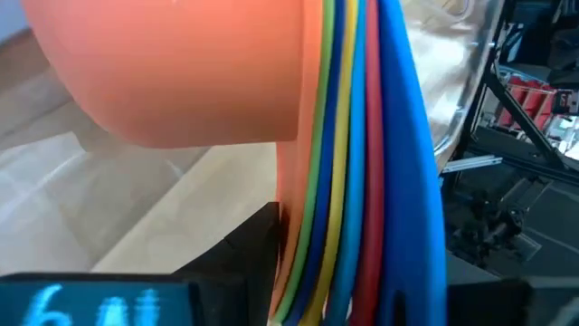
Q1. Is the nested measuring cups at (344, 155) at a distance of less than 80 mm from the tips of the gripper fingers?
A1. yes

